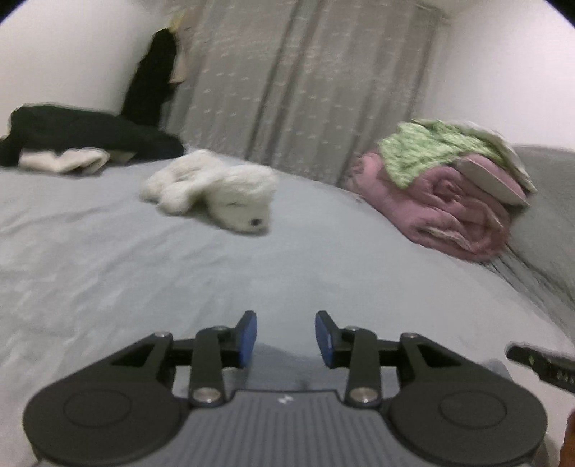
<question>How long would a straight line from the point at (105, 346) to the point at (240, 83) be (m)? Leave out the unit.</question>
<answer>2.29</answer>
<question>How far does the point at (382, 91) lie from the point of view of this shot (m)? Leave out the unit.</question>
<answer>1.92</answer>
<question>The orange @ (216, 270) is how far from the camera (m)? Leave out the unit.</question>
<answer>Orange not visible.</answer>
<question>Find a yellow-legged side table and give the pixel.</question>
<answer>Can't see any yellow-legged side table.</answer>
